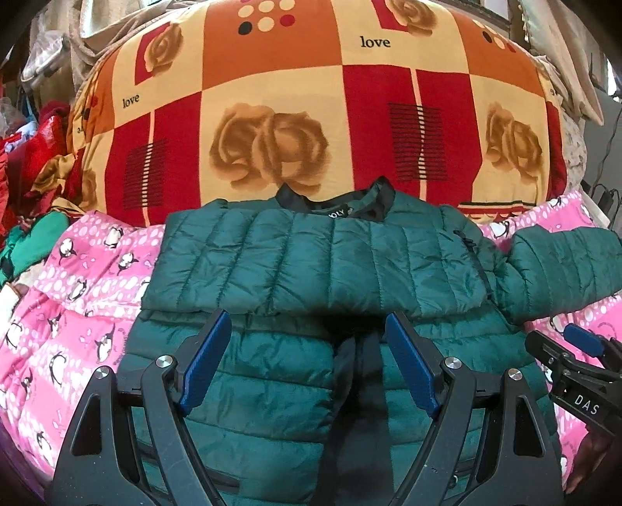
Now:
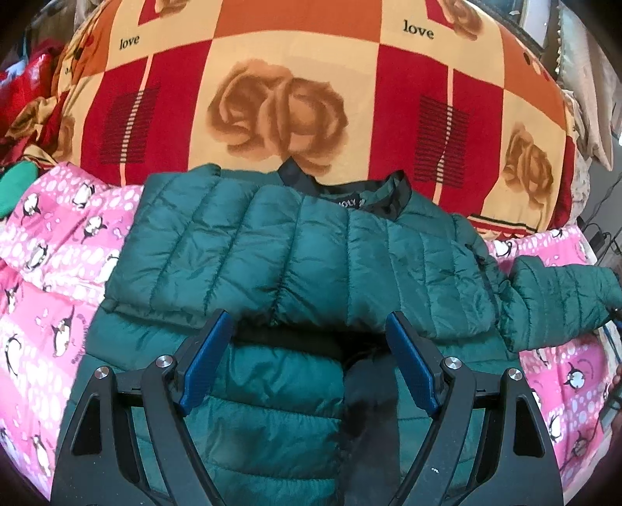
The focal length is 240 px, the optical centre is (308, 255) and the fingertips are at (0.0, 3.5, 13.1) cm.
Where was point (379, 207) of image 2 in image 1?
[365, 212]
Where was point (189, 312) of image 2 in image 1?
[206, 311]
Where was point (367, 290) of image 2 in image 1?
[346, 279]
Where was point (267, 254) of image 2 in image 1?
[264, 262]
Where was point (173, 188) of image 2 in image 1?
[190, 222]
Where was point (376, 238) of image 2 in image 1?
[358, 238]
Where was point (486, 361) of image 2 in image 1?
[482, 335]
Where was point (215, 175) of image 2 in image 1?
[223, 207]
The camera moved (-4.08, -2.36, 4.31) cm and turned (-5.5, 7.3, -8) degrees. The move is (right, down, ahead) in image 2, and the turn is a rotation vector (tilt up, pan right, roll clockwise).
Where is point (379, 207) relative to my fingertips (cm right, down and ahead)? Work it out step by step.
Match in image 1: (365, 212)
Lens distortion: small
With the camera's turn undone = (365, 212) rotated by (5.5, -7.3, 8) degrees = (341, 195)
Shift in x = 341 - 379 = -38 px
Pixels from centre = 341 - 308 = 33 px
Depth = (focal length * move right - pixels from centre * move ahead) / shift = (240 * (-4.08) - 33 * 4.31) / (-38) = (-979.2 - 142.23) / (-38) = -1121.43 / (-38) = 29.5 cm
Right of the camera ~ 9.1 cm
Down from the camera ~ -6.1 cm
Offset = (right, down, depth) - fingertips = (9.1, -6.1, 29.5) - (0.0, 3.5, 13.1) = (9.1, -9.6, 16.4) cm
If I closed now, would that point be between the fingertips? no
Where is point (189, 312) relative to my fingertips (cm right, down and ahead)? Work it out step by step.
Match in image 1: (206, 311)
Lens distortion: too large to triangulate
Depth by eye ~ 15.2 cm
Right of the camera ~ -8.4 cm
Down from the camera ~ 4.0 cm
Offset = (right, down, depth) - fingertips = (-8.4, 4.0, 15.2) - (0.0, 3.5, 13.1) = (-8.4, 0.5, 2.1) cm
If I closed now, would that point be between the fingertips? no
